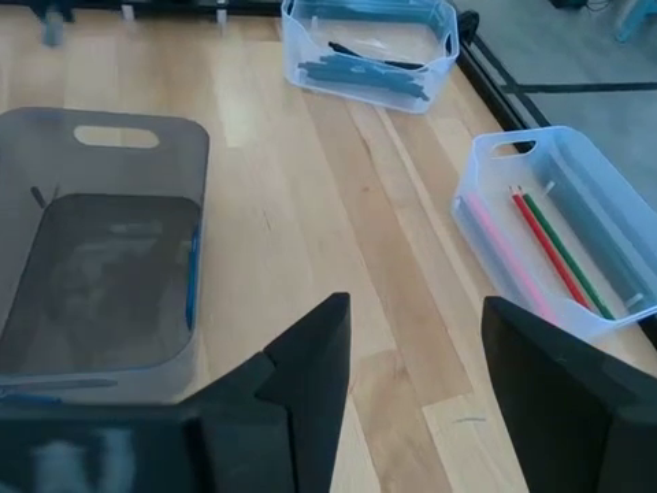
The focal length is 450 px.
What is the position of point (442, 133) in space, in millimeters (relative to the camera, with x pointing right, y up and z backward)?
(135, 133, -512)

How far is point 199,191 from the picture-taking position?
1.292 feet

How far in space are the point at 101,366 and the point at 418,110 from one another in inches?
16.27

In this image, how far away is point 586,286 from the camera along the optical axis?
398mm

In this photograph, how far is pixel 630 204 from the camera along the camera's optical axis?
382 mm

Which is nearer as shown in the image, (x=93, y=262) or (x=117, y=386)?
(x=117, y=386)

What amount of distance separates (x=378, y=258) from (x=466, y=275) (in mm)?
82

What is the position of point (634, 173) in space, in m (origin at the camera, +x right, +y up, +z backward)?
(1.418, 0.340, -1.929)

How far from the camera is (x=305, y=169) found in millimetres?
445

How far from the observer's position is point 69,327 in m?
0.321

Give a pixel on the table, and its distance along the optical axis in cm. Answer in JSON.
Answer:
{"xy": [370, 274], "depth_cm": 38.2}

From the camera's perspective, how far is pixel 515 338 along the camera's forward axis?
8.3cm

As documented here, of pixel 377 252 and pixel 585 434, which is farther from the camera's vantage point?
pixel 377 252

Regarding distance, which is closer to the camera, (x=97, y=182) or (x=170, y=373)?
(x=170, y=373)

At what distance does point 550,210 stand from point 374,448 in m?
0.310

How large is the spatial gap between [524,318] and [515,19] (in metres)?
3.135

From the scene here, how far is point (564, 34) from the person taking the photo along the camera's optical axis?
263.5 cm

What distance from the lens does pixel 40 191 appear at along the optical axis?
0.359 m
